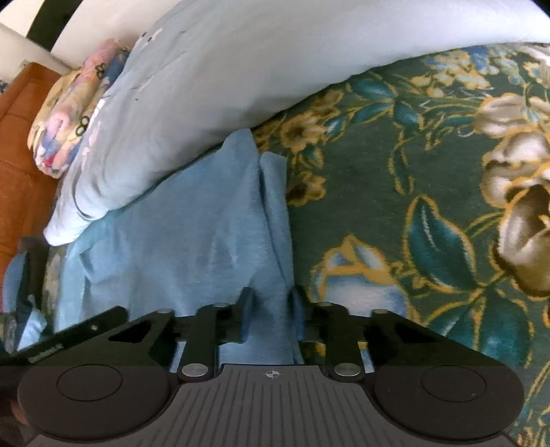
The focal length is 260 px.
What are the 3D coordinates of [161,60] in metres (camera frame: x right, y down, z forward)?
(-0.221, -0.347, 0.384)

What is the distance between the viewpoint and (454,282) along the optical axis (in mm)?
112

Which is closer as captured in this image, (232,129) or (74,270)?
(232,129)

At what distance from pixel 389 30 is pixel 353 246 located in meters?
0.177

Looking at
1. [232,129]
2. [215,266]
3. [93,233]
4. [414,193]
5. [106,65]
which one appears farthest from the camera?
[106,65]

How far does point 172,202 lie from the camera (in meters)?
0.212

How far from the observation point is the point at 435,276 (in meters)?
0.119

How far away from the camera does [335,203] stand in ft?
0.548

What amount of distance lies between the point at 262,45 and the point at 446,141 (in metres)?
0.181

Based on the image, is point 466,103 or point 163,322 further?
point 466,103

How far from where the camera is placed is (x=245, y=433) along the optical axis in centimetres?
3.8

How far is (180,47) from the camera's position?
352 mm

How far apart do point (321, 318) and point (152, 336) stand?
2.44 inches

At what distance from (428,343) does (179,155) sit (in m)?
0.277

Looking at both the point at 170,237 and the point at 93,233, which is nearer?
the point at 170,237

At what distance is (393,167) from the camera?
0.495ft

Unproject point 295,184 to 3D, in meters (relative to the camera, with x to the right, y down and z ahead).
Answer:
(0.017, -0.039, 0.190)

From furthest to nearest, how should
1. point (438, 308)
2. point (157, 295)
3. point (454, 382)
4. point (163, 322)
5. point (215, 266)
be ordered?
1. point (157, 295)
2. point (215, 266)
3. point (438, 308)
4. point (163, 322)
5. point (454, 382)

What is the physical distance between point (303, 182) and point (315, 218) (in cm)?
3.2

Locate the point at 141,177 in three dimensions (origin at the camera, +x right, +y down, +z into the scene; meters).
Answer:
(-0.168, -0.075, 0.291)

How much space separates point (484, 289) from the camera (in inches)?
3.97

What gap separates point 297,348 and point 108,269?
24.9 centimetres

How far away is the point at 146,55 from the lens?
501 mm
